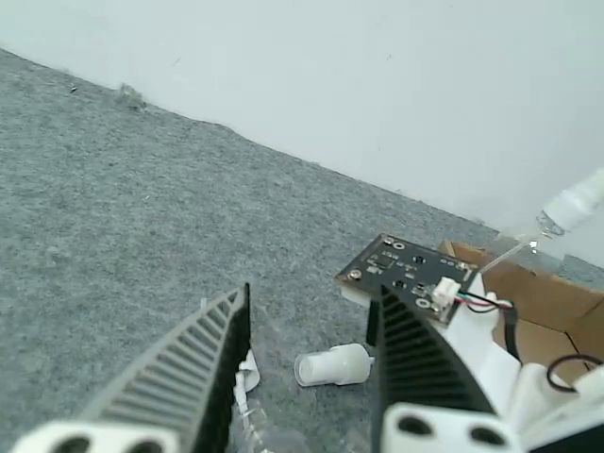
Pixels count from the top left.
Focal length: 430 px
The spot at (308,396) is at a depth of 26 cm.
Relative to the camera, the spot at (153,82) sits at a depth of 52 cm.
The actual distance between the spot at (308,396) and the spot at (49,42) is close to 51 cm.
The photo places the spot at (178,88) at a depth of 52 cm.
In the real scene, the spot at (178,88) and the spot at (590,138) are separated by 48 cm, point to point.
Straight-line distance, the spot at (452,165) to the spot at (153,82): 38 cm.
